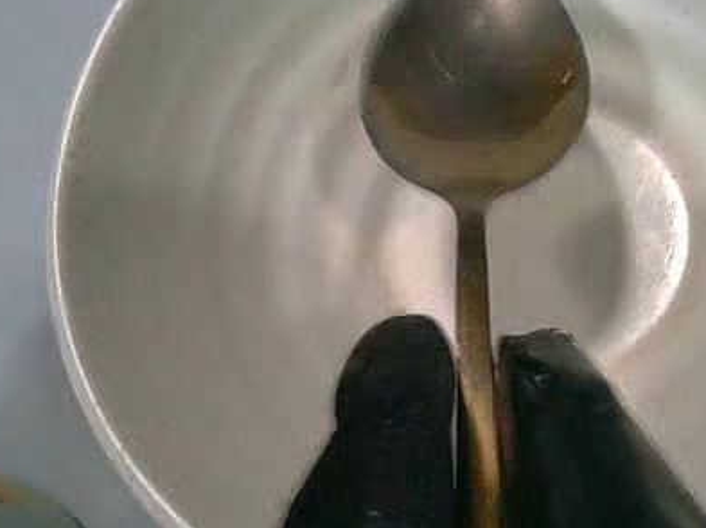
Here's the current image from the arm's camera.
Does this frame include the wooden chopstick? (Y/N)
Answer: N
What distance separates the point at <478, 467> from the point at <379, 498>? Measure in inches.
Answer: approx. 0.8 inches
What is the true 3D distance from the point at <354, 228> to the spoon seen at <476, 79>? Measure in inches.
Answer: approx. 1.9 inches
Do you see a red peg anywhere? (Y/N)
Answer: N
